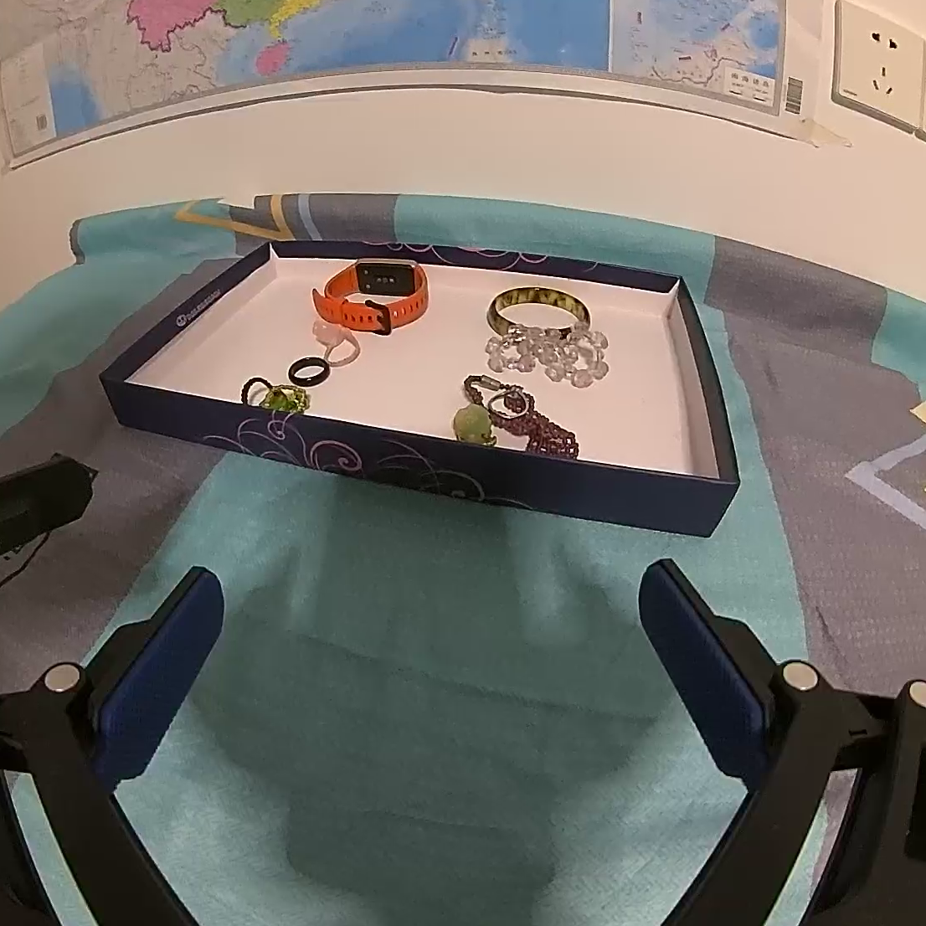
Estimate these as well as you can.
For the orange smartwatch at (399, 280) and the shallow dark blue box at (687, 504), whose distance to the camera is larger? the orange smartwatch
